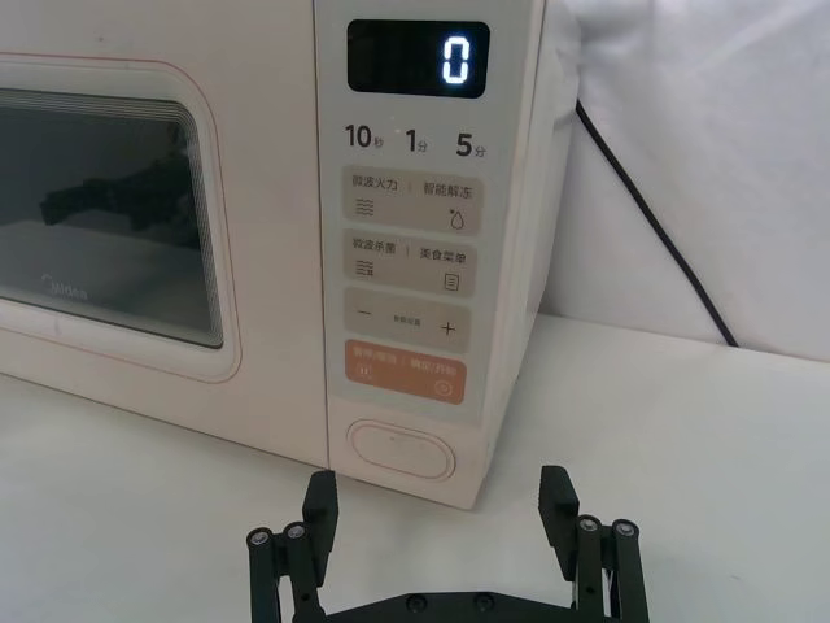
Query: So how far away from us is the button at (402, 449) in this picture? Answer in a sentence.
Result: Measured from the camera, the button at (402, 449) is 25.7 cm away.
